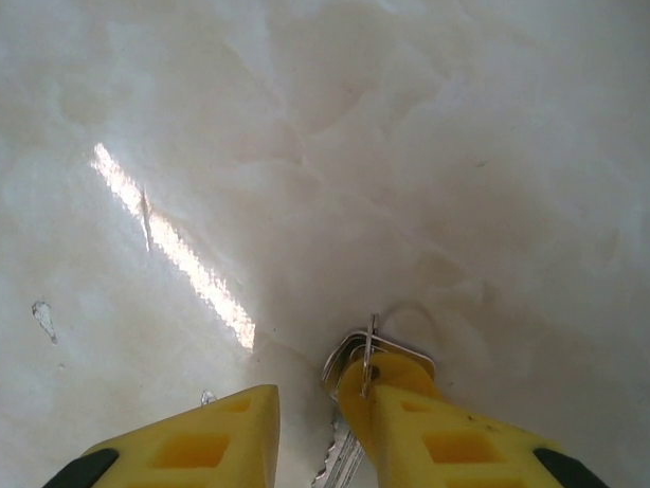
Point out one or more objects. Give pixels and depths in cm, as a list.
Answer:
- key (368, 353): 9.4 cm
- table (304, 148): 9.0 cm

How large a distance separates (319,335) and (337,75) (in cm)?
5.7

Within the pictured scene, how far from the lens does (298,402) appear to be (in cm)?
10.2

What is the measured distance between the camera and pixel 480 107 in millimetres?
83

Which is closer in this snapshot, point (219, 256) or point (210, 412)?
point (210, 412)

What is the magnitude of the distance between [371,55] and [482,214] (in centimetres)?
4.0

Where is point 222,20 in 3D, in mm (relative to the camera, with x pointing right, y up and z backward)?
(-22, 47, -88)

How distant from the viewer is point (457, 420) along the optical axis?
2.84 inches

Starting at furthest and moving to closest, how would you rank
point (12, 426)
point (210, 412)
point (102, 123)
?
1. point (12, 426)
2. point (102, 123)
3. point (210, 412)

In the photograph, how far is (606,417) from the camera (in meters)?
0.09

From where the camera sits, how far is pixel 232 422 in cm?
7.2

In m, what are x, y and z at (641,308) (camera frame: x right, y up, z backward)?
(0.065, -0.013, -0.085)

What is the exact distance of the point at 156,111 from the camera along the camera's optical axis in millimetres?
94

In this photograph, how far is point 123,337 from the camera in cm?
10.6

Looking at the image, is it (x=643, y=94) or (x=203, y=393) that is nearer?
(x=643, y=94)

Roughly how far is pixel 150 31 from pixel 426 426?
0.319 ft

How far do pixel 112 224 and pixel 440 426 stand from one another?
0.09m

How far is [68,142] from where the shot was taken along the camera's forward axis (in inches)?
3.88
